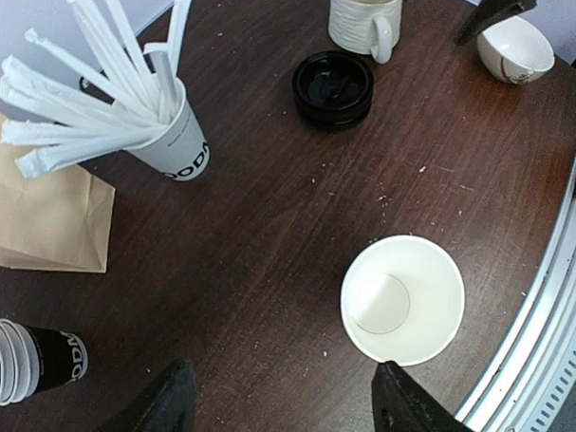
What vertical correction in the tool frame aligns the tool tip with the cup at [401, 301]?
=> down: 11.1 cm
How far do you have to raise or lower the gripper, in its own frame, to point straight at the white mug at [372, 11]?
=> up: 17.4 cm
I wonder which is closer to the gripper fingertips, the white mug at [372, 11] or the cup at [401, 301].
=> the cup
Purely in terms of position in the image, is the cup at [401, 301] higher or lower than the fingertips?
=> higher
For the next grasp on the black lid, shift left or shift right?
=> right
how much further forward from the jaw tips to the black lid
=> ~30.9 cm
